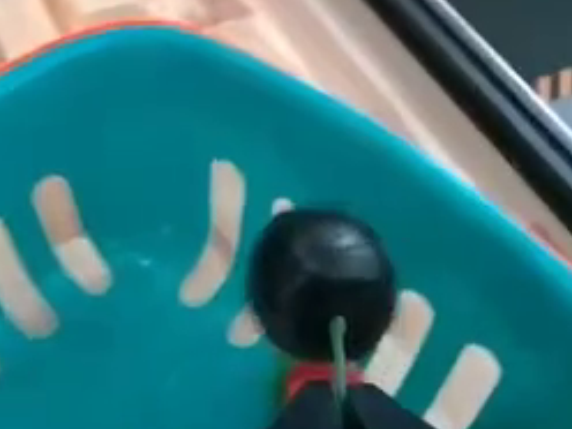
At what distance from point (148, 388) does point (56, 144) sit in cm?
9.2

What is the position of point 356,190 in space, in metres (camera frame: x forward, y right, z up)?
(0.226, 0.021, 0.007)

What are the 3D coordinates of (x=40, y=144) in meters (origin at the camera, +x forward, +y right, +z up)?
(0.251, -0.081, 0.023)

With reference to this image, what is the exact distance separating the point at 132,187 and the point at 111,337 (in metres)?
0.057

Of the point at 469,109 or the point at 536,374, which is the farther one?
the point at 469,109

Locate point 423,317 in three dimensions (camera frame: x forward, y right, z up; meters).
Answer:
(0.233, 0.043, -0.032)

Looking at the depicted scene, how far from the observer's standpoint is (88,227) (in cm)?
28.5

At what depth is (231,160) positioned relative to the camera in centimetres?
25.6

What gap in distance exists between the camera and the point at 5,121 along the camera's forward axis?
9.38 inches

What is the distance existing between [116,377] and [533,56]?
163.9cm

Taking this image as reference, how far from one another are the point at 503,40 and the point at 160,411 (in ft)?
5.437

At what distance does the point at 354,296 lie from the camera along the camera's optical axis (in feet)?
0.412

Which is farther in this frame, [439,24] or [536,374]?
[439,24]

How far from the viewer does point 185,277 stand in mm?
291

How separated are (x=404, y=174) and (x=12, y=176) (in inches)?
5.14

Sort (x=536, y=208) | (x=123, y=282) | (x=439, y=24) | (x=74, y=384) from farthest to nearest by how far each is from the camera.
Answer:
(x=439, y=24)
(x=536, y=208)
(x=123, y=282)
(x=74, y=384)

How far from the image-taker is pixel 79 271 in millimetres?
287

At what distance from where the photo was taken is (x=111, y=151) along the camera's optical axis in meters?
0.264

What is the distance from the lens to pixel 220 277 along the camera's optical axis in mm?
290

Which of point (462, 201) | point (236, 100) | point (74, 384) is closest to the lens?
point (462, 201)

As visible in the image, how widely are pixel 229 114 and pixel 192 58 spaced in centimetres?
2.0

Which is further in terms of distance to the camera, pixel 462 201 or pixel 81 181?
pixel 81 181

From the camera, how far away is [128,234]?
288mm
